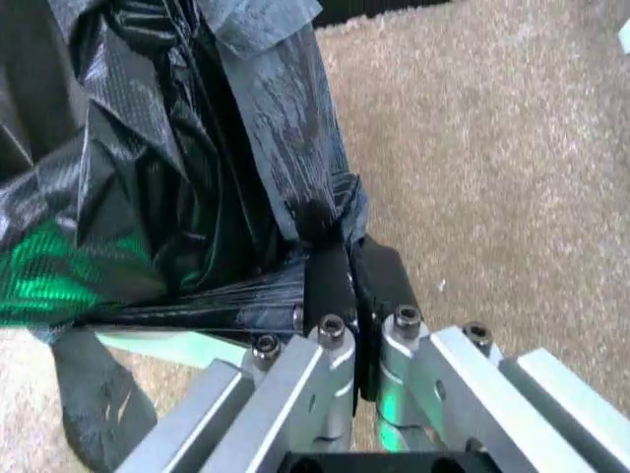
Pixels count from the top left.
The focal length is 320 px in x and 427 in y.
How much distance separates the camera from pixel (607, 35)?
[A] 1718 millimeters
[B] 172 millimeters
[C] 370 millimeters
[D] 797 millimeters
C
How much distance separates the camera from pixel (464, 288)?
[A] 314 millimeters
[B] 638 millimeters
A
How much distance separates the camera from pixel (21, 339)?
[A] 834 millimeters
[B] 406 millimeters
[C] 198 millimeters
B
How much distance separates the camera from pixel (55, 432)?
[A] 1681 millimeters
[B] 775 millimeters
[C] 358 millimeters
C
